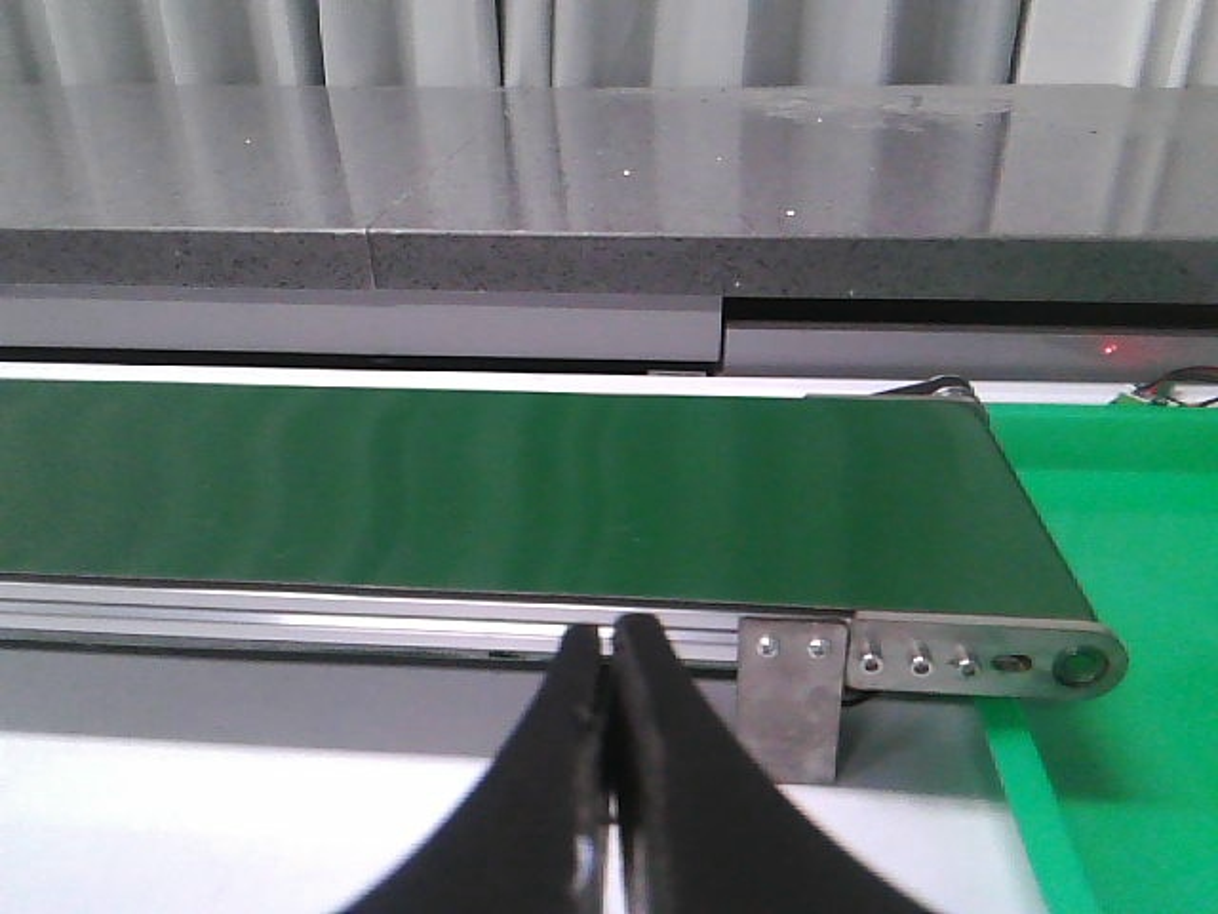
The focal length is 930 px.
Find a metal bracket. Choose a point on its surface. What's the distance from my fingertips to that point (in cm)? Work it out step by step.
Where the fingertips would meet: pixel (626, 692), depth ~ 11.7 cm
Metal bracket: pixel (788, 657), depth ~ 29.6 cm
Forward = object depth - fingertip depth = 29.6 - 11.7 = 17.9 cm
Right of the fingertips ~ 5.6 cm
Down from the fingertips ~ 3.8 cm
Straight-line distance = sqrt(forward**2 + right**2 + down**2) = sqrt(17.9**2 + 5.6**2 + 3.8**2) = 19.1 cm
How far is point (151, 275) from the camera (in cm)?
60.9
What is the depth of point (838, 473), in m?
0.364
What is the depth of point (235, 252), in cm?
59.4
